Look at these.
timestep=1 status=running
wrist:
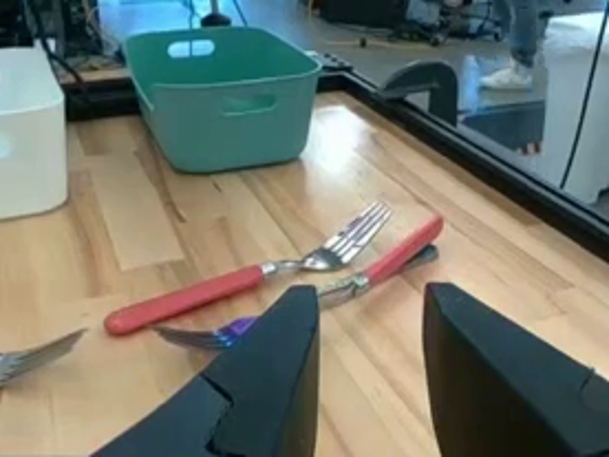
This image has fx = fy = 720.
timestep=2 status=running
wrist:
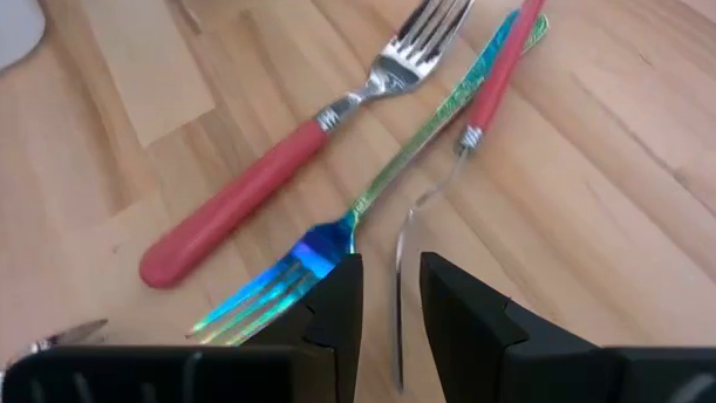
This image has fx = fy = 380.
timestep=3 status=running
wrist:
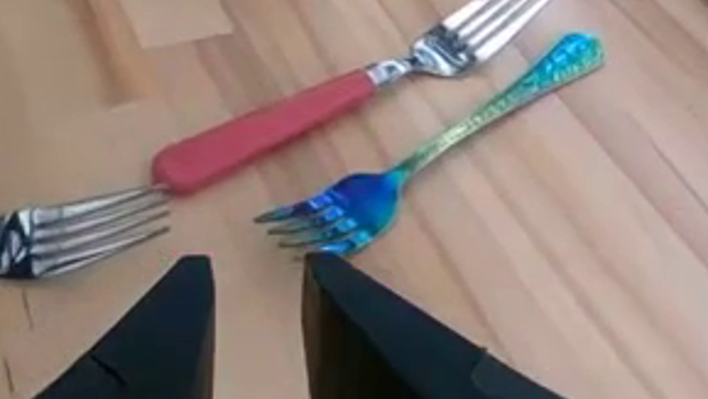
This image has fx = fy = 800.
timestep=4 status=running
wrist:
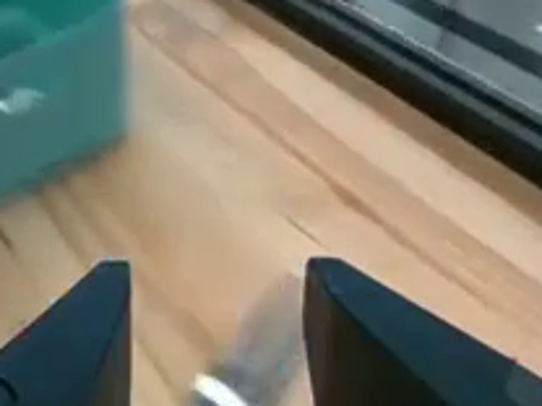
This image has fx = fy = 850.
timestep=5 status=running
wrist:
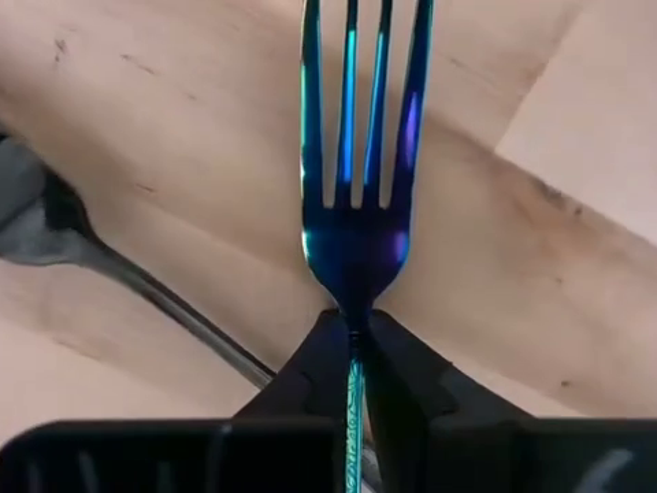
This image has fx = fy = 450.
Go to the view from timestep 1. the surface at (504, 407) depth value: 7.3 cm
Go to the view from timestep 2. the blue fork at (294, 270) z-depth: 14.9 cm
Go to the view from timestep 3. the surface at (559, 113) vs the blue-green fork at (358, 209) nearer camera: The blue-green fork at (358, 209)
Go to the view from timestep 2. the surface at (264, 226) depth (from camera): 16.2 cm
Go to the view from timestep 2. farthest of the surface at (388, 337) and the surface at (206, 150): The surface at (206, 150)
